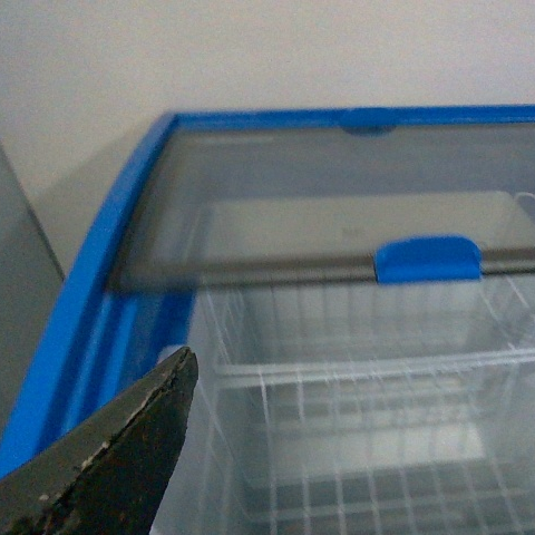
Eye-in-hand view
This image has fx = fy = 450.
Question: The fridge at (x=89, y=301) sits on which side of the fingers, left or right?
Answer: I'm going with left.

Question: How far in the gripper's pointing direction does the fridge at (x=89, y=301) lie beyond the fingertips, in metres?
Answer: Approximately 0.175 metres.

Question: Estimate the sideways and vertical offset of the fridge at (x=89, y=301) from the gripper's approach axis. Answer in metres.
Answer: It's 0.175 metres left and 0.098 metres down.

